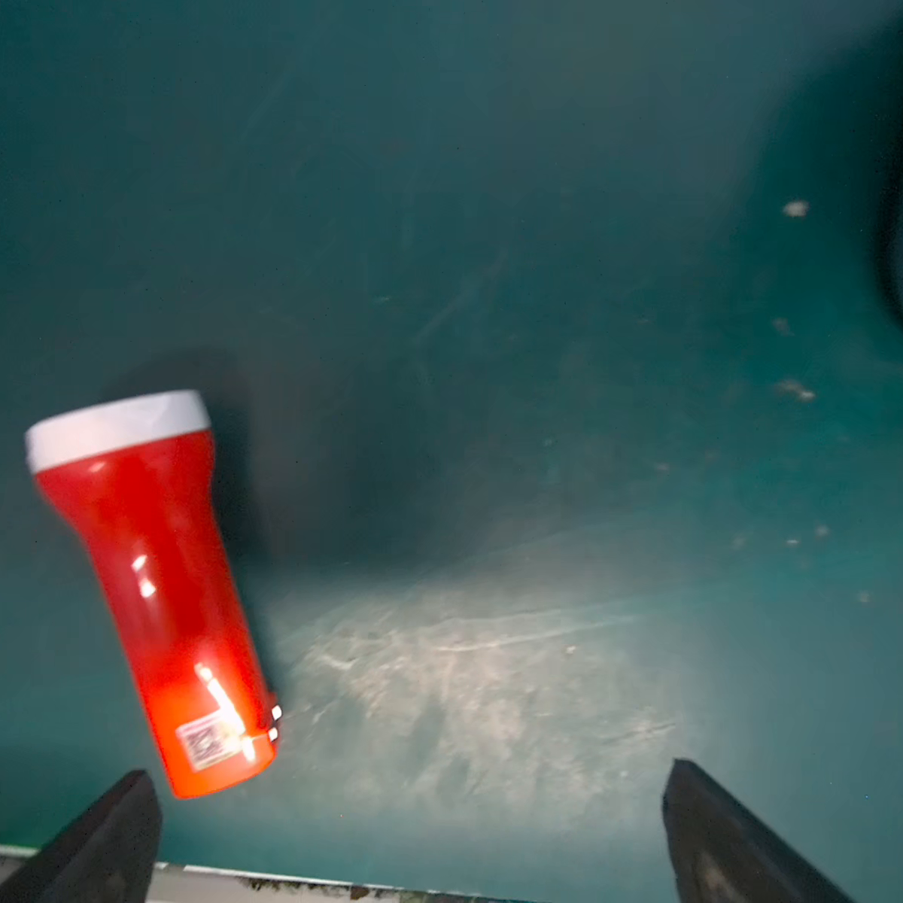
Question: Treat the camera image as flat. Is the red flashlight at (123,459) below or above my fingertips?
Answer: In the camera image, the red flashlight at (123,459) is above the fingertips.

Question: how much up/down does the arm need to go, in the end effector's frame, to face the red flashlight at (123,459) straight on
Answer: It's 2.9 cm up.

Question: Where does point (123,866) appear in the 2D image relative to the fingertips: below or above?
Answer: In the 2D image, point (123,866) is below the fingertips.

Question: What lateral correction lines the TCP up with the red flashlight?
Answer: I'd say 7.7 cm left.

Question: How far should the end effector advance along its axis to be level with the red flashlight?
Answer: 6.0 cm in the pointing direction.

